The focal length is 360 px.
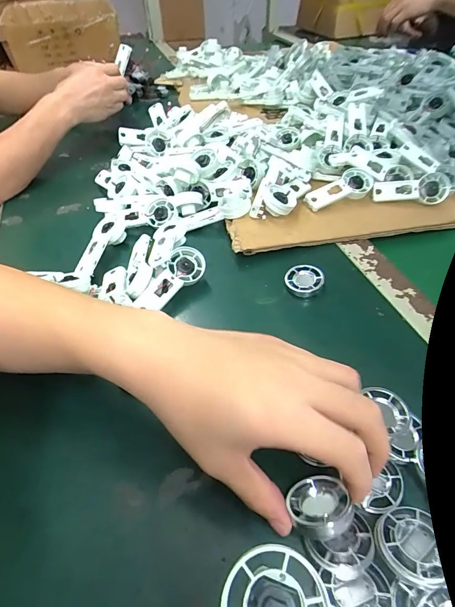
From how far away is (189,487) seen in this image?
0.246 metres

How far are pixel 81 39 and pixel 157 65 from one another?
0.210 metres

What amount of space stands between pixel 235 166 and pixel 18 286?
325 millimetres

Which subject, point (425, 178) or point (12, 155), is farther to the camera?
point (12, 155)

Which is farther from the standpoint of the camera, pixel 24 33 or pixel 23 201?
pixel 24 33

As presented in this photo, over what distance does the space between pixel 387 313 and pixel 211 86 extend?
2.184ft

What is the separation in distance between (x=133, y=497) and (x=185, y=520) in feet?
0.127

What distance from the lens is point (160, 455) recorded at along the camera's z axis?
0.864 feet

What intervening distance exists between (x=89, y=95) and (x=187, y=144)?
0.210 metres

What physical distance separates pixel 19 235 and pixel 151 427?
35.7 centimetres

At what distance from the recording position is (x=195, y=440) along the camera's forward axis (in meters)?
0.198

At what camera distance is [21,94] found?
2.579 feet

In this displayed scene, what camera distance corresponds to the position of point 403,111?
55.0 centimetres

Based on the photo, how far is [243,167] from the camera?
0.489 metres

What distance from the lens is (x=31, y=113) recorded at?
52.3 centimetres

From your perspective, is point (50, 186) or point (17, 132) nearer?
point (17, 132)

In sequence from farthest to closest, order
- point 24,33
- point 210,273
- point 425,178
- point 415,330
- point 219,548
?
1. point 24,33
2. point 425,178
3. point 210,273
4. point 415,330
5. point 219,548

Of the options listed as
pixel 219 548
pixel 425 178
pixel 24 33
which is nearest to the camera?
pixel 219 548

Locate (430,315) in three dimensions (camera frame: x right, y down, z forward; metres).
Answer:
(0.196, 0.012, 0.343)

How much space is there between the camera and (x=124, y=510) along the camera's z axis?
23.6 centimetres

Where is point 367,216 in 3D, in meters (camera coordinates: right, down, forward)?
(0.179, -0.112, 0.454)

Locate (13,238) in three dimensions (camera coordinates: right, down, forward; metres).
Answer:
(-0.289, -0.088, 0.485)

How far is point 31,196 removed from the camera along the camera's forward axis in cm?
55.0
